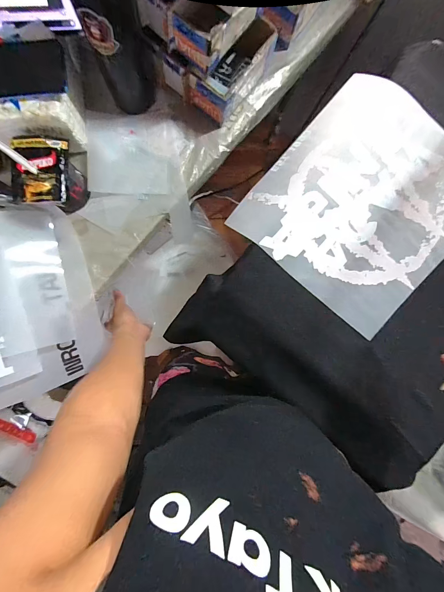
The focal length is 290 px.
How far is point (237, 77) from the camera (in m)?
0.492
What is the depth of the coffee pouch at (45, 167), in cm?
45.2
